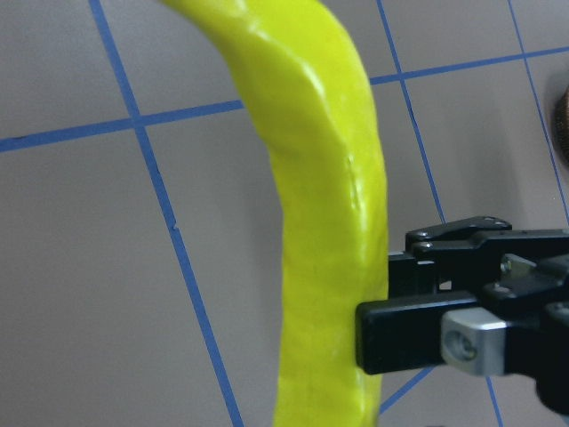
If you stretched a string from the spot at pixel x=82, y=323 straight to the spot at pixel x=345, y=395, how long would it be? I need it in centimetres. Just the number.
27.9
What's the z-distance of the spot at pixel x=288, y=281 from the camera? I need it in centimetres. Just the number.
14.3
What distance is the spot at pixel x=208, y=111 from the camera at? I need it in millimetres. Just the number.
425
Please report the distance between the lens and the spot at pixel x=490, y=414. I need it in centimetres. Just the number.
63.6
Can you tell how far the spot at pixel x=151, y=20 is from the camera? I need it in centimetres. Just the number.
40.2
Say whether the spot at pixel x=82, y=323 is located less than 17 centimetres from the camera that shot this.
No
